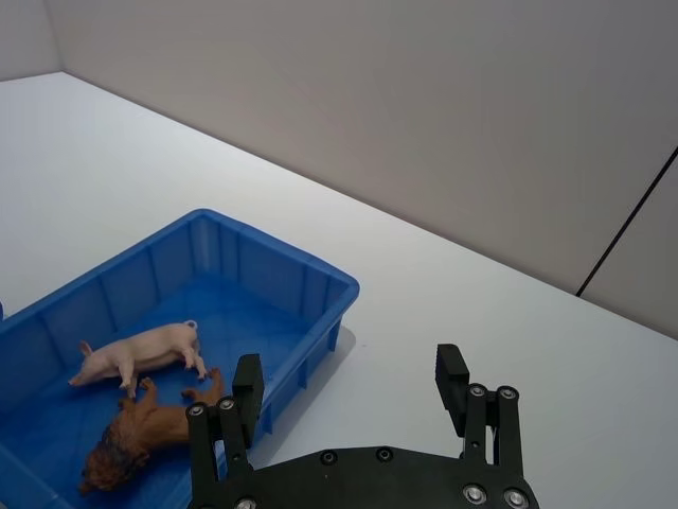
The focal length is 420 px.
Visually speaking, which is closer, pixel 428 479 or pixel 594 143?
pixel 428 479

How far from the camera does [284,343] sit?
1.230 ft

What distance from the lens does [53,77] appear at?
782 mm

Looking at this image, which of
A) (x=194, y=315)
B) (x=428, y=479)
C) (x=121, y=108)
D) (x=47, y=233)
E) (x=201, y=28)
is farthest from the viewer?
(x=121, y=108)

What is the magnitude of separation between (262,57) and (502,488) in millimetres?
581

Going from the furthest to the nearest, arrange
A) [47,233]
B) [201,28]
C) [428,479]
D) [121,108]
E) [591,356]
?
1. [121,108]
2. [201,28]
3. [47,233]
4. [591,356]
5. [428,479]

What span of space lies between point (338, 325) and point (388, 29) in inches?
13.00

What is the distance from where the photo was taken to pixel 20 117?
0.65 m

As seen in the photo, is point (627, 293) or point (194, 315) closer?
point (194, 315)

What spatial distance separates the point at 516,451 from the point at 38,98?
2.856 feet

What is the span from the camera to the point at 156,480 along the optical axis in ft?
0.89

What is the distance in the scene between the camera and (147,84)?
27.97 inches

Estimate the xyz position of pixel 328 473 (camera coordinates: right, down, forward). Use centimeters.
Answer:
(-0.2, 5.7, 10.8)

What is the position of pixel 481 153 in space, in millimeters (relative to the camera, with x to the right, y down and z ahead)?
(164, -115, 470)

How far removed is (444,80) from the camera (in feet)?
1.48

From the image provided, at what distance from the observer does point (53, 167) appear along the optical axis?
1.814ft

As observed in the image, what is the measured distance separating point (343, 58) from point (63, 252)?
0.38m

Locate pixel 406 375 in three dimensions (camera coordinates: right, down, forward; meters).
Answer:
(0.061, 0.106, 0.366)

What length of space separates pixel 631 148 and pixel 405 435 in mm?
337

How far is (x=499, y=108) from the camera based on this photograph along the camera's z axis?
1.433 feet

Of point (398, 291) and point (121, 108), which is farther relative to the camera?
point (121, 108)

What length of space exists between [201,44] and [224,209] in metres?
0.27

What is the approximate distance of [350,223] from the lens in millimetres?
538
